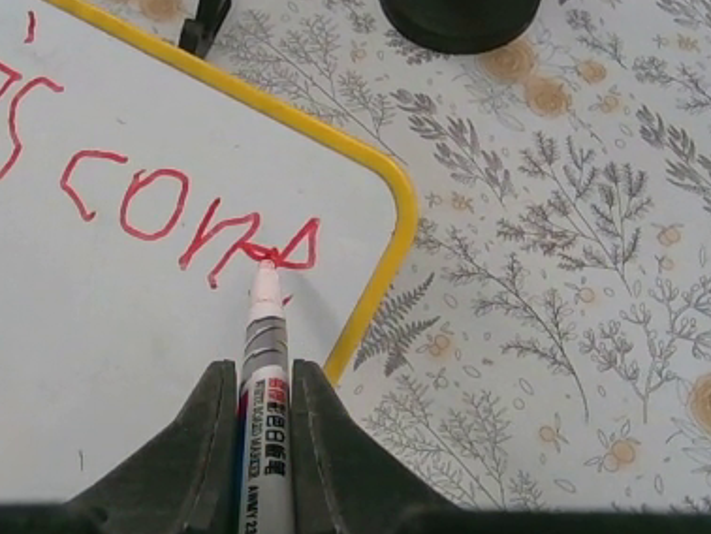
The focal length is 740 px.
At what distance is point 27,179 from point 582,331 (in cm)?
33.1

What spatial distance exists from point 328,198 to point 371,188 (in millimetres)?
14

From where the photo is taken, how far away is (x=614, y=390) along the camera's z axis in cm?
44.3

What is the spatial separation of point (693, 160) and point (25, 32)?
16.52 inches

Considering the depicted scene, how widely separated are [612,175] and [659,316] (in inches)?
3.79

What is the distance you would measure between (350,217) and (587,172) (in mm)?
314

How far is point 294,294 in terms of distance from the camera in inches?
9.11

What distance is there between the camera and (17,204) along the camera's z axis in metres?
0.250

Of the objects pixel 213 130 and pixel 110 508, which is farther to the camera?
pixel 213 130

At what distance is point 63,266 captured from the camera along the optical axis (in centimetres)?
24.9

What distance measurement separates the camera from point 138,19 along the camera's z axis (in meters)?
0.531

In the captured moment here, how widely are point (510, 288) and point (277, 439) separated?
36.6 centimetres

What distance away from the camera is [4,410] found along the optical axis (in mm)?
264

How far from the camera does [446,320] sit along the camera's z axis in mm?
455

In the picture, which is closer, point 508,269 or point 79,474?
point 79,474

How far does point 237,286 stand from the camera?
236mm

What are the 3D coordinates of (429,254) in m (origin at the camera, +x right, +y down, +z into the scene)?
(0.045, -0.007, 0.470)

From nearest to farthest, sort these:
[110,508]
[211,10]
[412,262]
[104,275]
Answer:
[110,508], [104,275], [412,262], [211,10]

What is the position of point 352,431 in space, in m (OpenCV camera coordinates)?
(-0.001, 0.024, 0.106)

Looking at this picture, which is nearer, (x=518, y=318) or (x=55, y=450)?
(x=55, y=450)

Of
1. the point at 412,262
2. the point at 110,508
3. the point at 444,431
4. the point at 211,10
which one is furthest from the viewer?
the point at 211,10

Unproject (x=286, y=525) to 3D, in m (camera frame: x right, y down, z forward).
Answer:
(-0.009, 0.034, 0.095)

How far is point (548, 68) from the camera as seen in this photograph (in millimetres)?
525
